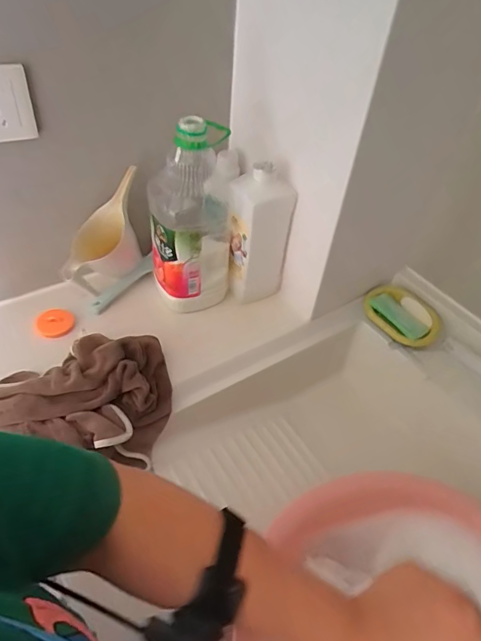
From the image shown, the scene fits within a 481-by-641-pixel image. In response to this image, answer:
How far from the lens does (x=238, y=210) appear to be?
2.059 feet

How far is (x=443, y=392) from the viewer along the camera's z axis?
0.68 meters

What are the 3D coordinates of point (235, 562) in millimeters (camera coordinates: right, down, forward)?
(-4, 184, 330)

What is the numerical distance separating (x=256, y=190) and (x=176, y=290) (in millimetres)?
194

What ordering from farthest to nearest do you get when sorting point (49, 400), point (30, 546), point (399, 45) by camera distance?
point (49, 400), point (399, 45), point (30, 546)

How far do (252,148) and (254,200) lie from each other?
13.3cm

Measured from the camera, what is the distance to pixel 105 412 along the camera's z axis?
551 mm

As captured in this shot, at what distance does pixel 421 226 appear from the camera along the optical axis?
669 millimetres

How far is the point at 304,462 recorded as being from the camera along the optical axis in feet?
2.17

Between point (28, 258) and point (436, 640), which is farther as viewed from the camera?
point (28, 258)

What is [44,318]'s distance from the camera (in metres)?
0.66

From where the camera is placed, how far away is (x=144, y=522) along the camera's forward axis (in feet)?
1.10

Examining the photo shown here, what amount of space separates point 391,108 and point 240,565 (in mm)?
503

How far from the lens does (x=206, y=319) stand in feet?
2.33

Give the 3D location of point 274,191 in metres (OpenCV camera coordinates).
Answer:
(0.049, -0.183, 0.614)

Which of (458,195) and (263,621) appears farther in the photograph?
(458,195)

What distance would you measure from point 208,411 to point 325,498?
0.701 ft

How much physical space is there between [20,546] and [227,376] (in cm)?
40.7

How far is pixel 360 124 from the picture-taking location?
50.2cm

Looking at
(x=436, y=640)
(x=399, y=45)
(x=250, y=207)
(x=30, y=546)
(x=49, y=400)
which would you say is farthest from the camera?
(x=250, y=207)

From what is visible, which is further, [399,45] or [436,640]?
[399,45]

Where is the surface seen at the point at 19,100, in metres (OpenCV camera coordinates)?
(-0.293, -0.292, 0.574)

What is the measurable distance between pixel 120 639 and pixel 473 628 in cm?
29.0
